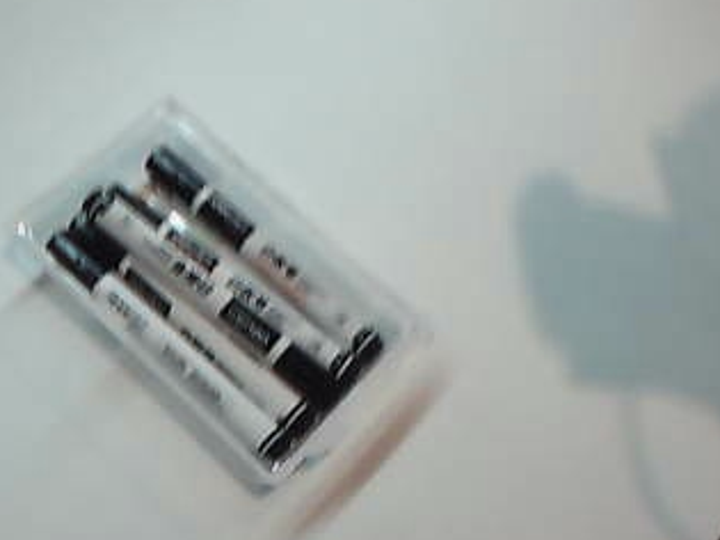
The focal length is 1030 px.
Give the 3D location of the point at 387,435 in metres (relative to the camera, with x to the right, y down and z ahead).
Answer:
(0.012, 0.074, 0.470)

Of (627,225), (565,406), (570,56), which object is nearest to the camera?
(565,406)

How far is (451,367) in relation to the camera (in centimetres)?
48.9

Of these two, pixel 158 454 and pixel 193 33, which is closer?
pixel 158 454

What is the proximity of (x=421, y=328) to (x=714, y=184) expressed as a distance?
0.185 meters

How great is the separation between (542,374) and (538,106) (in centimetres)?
15.3

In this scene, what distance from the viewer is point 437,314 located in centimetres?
50.0

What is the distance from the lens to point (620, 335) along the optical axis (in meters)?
0.510

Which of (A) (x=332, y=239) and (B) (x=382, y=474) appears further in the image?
(A) (x=332, y=239)

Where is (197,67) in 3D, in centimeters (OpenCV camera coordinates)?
(-8.5, -10.6, 53.7)

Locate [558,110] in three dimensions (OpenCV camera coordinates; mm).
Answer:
(107, -86, 562)

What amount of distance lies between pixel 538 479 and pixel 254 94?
237 mm

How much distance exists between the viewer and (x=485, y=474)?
1.541ft

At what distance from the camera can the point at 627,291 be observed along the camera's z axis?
52.1 centimetres

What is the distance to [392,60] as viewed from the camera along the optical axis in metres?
0.558

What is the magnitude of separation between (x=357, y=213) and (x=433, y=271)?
4.7cm

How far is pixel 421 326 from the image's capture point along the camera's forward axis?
0.496m

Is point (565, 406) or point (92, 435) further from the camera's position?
point (565, 406)

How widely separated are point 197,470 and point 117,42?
0.753 ft

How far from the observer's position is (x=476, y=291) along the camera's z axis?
0.508m

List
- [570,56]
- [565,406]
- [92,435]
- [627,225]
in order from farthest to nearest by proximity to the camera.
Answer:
[570,56] → [627,225] → [565,406] → [92,435]

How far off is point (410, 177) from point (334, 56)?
0.270 ft

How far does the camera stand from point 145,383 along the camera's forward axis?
462 millimetres
